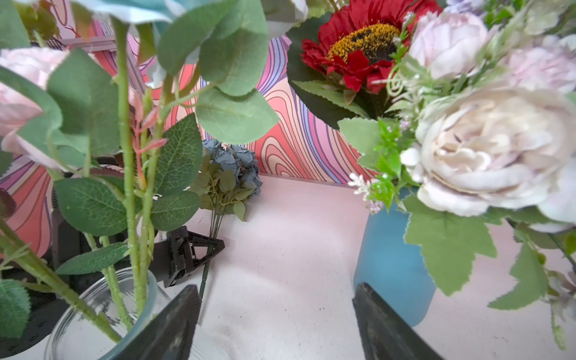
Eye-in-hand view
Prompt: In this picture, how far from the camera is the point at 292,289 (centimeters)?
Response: 33.7 centimeters

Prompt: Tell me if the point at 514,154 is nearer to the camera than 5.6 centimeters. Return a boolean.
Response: false

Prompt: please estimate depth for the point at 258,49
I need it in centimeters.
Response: 9.7 centimeters

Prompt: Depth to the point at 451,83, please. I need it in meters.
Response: 0.107 meters

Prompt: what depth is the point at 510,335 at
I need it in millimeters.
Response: 258 millimeters

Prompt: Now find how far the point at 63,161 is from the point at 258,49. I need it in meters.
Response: 0.113 meters

